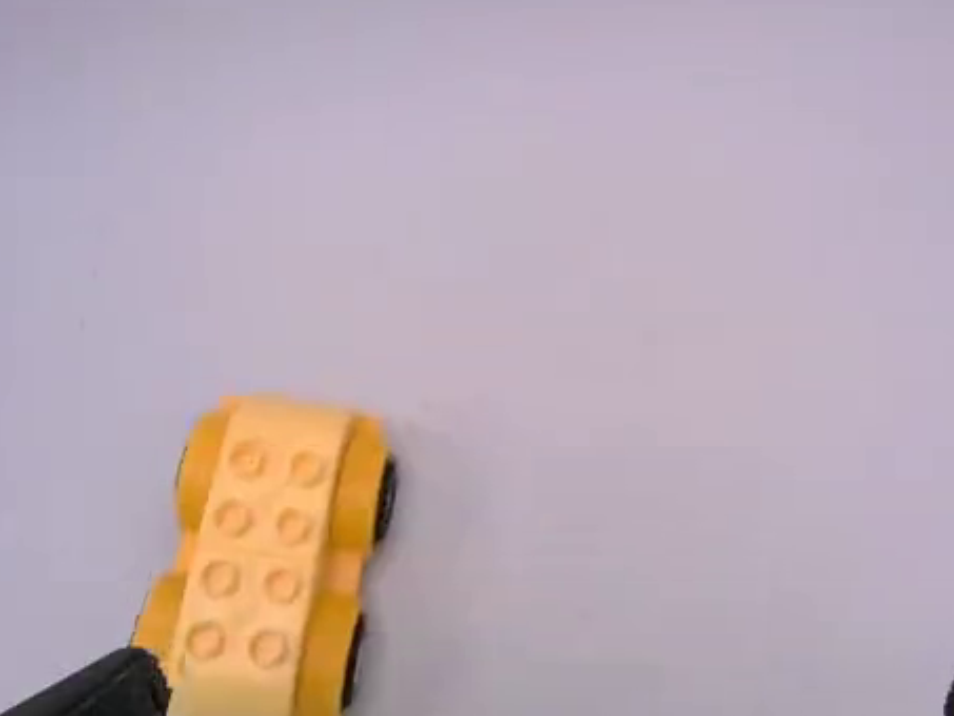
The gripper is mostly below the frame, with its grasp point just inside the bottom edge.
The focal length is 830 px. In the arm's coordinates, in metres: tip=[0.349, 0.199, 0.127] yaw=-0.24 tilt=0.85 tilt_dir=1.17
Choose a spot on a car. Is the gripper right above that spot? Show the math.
Car: pixel (268, 575)
Going straight down, the gripper lands at: (469, 712)
Gap right in the image ≈ -0.056 m
Gap up in the image ≈ 0.033 m
Image right, in the arm's axes = (cos(yaw), sin(yaw)) = (cos(-0.24), sin(-0.24)) = (0.971, -0.238)
Image up, in the arm's axes = (-sin(yaw), cos(yaw)) = (0.238, 0.971)
Move = gap right * image right + gap up * image up = -0.056 * (0.971, -0.238) + 0.033 * (0.238, 0.971) = (-0.047, 0.045) m
Goal = tip + move = (0.349, 0.199) + (-0.047, 0.045) = (0.302, 0.244) m
Length of the move = sqrt((-0.047)^2 + 0.045^2) = 0.065 m
Lined up (within 0.02 m)? 0.065 >= 0.02, so no
